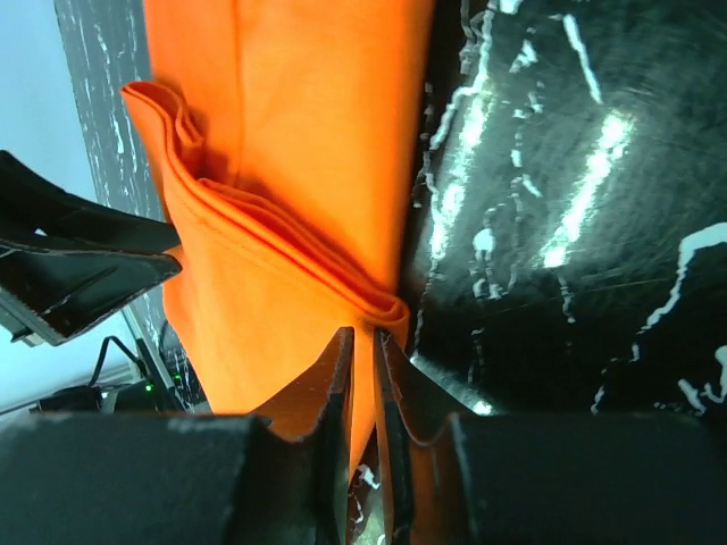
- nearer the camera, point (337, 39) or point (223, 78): point (337, 39)
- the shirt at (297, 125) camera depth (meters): 0.142
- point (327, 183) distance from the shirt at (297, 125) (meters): 0.022
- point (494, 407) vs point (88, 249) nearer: point (494, 407)
